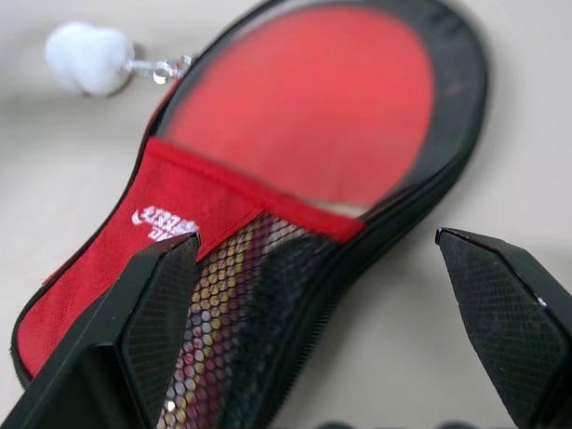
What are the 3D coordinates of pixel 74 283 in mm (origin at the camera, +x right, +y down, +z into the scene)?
(-97, 32, 165)

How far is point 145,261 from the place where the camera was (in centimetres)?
7.6

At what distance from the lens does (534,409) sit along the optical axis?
6.6 centimetres

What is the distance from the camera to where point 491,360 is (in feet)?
0.257

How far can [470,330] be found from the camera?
88 millimetres

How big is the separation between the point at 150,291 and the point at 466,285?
0.238 ft

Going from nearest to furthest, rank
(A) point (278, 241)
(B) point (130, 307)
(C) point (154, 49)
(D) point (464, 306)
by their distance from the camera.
1. (B) point (130, 307)
2. (D) point (464, 306)
3. (A) point (278, 241)
4. (C) point (154, 49)

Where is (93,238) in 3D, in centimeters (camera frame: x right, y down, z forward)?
(-9.3, 1.2, 17.4)

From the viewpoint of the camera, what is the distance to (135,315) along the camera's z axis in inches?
2.47

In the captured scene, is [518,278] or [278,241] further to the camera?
[278,241]

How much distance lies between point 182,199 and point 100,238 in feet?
0.146

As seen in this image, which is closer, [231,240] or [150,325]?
[150,325]

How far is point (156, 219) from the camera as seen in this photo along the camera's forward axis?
165 mm

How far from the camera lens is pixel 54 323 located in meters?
0.158

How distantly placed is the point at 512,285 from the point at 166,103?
0.195 m

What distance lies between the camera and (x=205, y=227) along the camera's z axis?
0.509ft

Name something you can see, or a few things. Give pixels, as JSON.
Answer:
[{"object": "short metal chain", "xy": [160, 70]}, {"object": "table tennis paddle", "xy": [312, 100]}]

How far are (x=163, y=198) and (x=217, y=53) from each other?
109 millimetres
